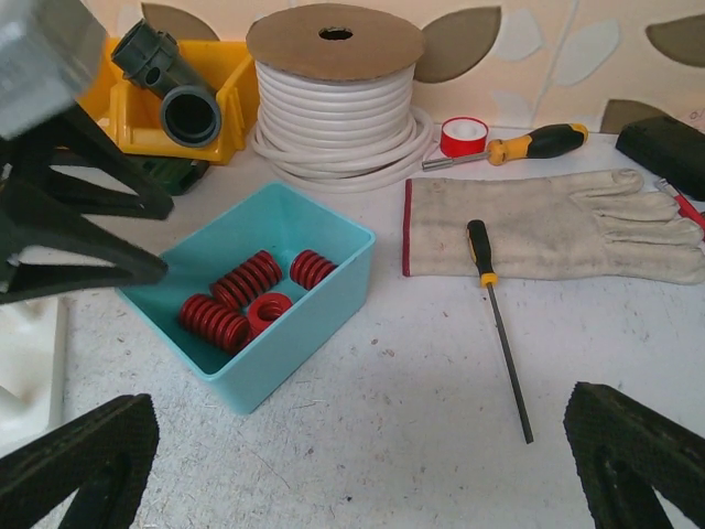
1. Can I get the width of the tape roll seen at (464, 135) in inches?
1.9 inches
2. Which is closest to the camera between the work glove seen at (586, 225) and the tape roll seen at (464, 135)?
the work glove
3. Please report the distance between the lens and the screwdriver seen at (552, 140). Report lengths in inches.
17.6 inches
